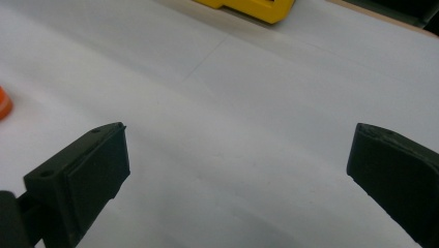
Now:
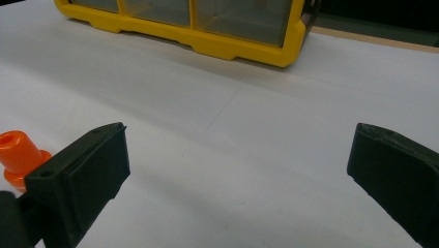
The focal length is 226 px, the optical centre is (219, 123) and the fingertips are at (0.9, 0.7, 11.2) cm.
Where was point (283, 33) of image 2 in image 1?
out of view
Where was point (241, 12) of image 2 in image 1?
out of view
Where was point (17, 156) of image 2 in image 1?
out of view
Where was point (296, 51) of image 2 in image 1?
[287, 7]
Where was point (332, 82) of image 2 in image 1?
[318, 46]
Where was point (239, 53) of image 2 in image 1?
[227, 1]
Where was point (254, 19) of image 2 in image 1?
out of view
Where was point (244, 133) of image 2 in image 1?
[225, 87]
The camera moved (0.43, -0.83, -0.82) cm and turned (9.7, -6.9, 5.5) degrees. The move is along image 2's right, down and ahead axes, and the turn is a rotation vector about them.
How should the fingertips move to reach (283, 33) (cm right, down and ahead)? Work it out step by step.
Match in image 1: out of view, so can't triangulate
Depth by eye: about 24.1 cm
Right of the camera = (x - centre x) * depth / focal length = (283 - 219) * 24.1 / 226 = 6.8 cm
Down from the camera = (y - centre y) * depth / focal length = (33 - 123) * 24.1 / 226 = -9.6 cm
Offset = (right, down, depth) - fingertips = (6.8, -9.6, 24.1) - (0.9, 0.7, 11.2) = (5.9, -10.3, 12.9) cm
Would closing now pinch that exact spot? no
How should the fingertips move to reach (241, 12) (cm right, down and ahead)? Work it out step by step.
Match in image 1: out of view, so can't triangulate
Depth by eye: about 25.1 cm
Right of the camera = (x - centre x) * depth / focal length = (241 - 219) * 25.1 / 226 = 2.4 cm
Down from the camera = (y - centre y) * depth / focal length = (12 - 123) * 25.1 / 226 = -12.3 cm
Offset = (right, down, depth) - fingertips = (2.4, -12.3, 25.1) - (0.9, 0.7, 11.2) = (1.5, -13.0, 13.9) cm
Would closing now pinch that exact spot? no
